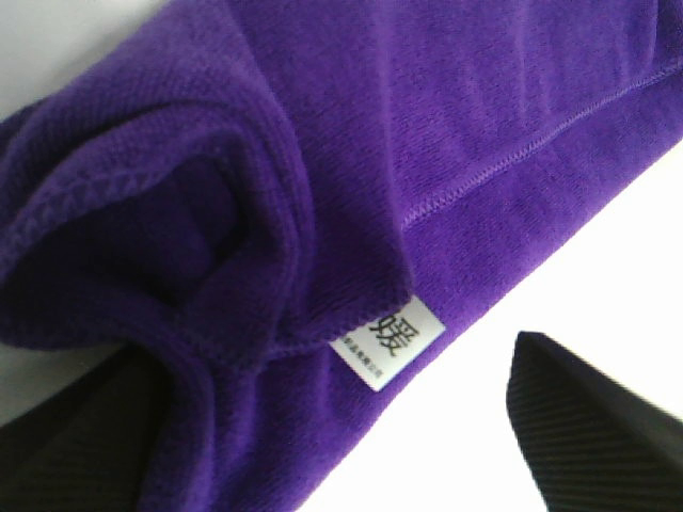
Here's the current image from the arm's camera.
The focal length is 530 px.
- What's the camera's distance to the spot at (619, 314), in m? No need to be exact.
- I'd say 0.27 m.
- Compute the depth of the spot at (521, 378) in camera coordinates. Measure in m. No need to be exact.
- Maybe 0.11 m.
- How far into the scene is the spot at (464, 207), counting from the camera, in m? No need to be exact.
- About 0.18 m from the camera.
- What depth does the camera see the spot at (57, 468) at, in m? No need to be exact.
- Roughly 0.07 m.
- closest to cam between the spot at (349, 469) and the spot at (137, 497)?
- The spot at (137, 497), I think.
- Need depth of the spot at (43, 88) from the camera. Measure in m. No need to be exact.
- Somewhere near 0.11 m.
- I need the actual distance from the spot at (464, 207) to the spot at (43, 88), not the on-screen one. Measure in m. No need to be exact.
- I'd say 0.13 m.
